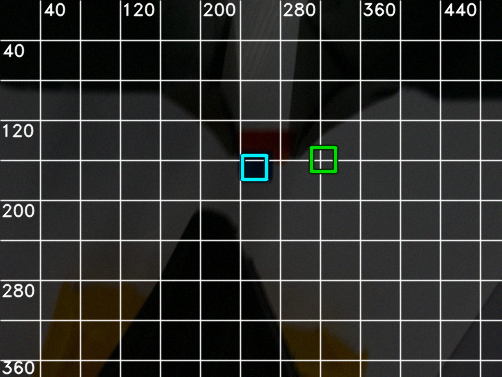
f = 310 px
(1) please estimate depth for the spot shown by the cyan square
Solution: About 0.140 meters.
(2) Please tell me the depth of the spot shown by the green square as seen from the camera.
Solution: 0.334 meters.
